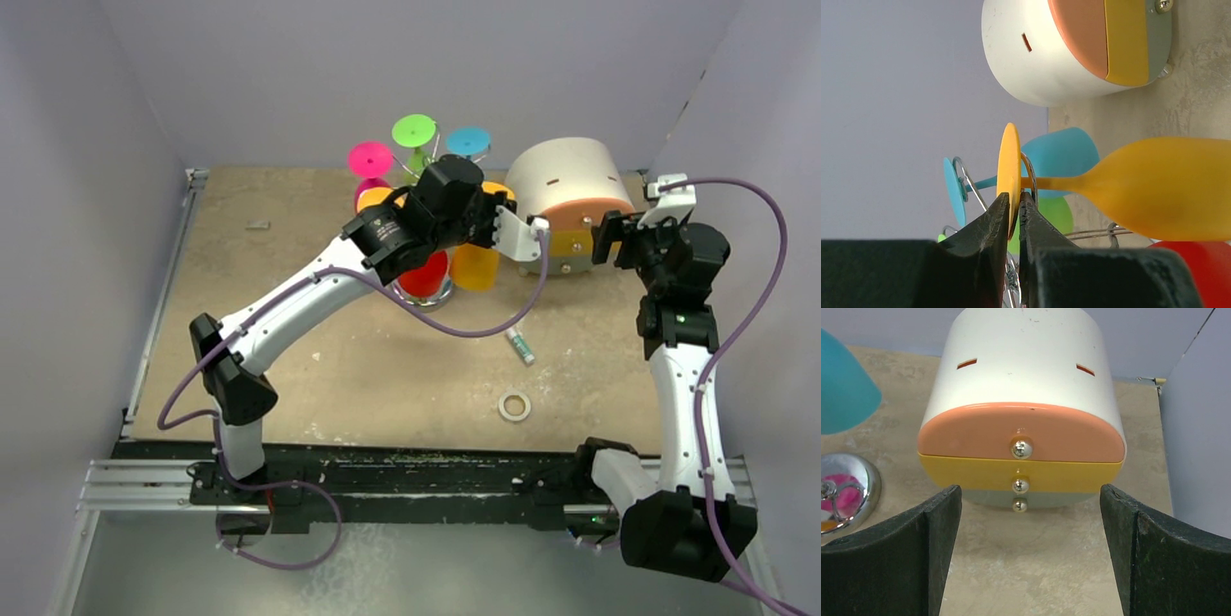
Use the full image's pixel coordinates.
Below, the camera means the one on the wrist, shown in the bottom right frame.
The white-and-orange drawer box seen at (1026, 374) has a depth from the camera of 241 millimetres.
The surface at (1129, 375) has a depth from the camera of 615 millimetres.
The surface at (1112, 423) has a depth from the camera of 251 millimetres.
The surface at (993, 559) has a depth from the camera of 409 millimetres.
